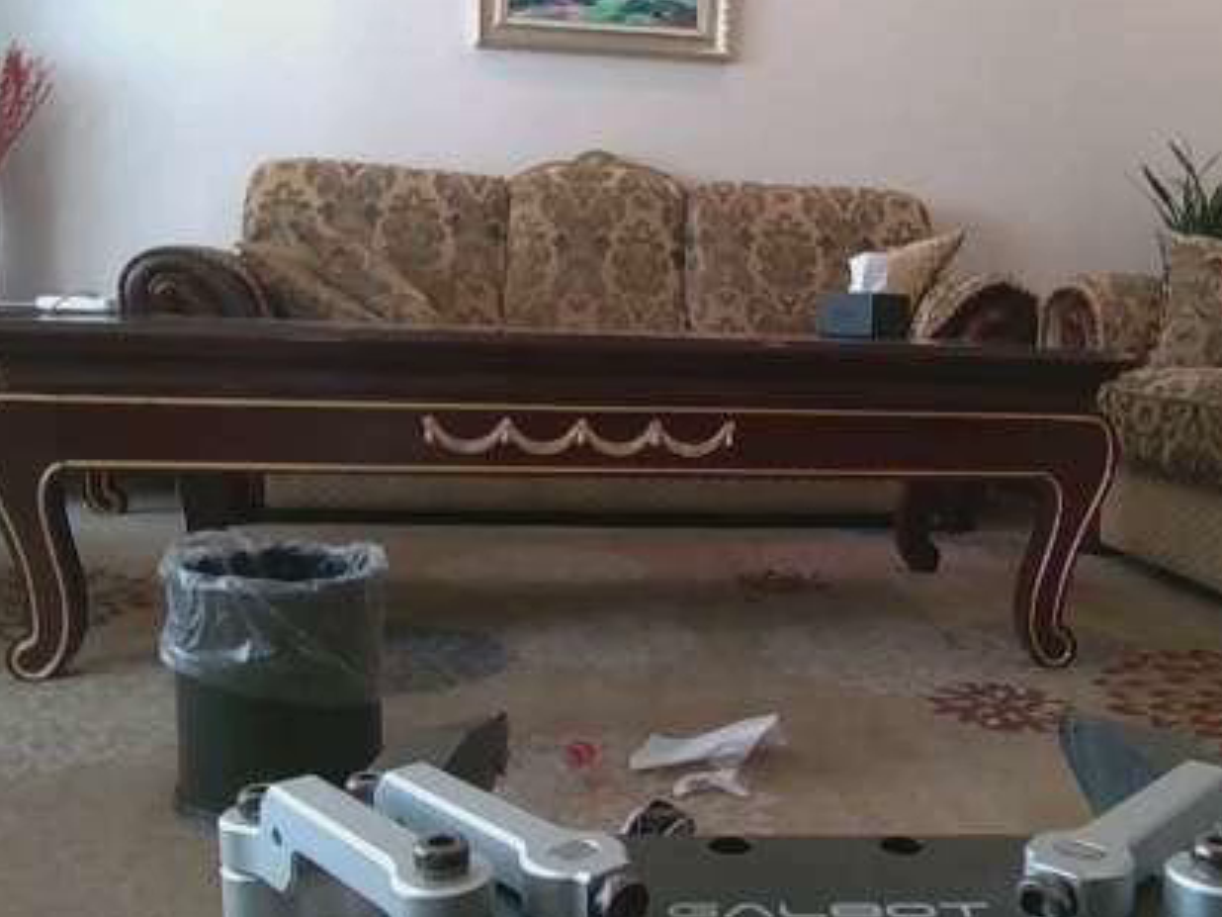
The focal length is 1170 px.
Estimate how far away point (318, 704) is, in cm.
120.4
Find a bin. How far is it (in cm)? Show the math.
Pixel: (274, 621)
Endpoints: (176, 673), (378, 673)
Apparent size = 378 - 176 = 202 px
Real size ≈ 20.0 cm
Distance = focal length × real size / apparent size = 1170 × 20.0 / 202 = 115.8 cm
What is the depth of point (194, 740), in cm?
119.4
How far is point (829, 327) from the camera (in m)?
2.016
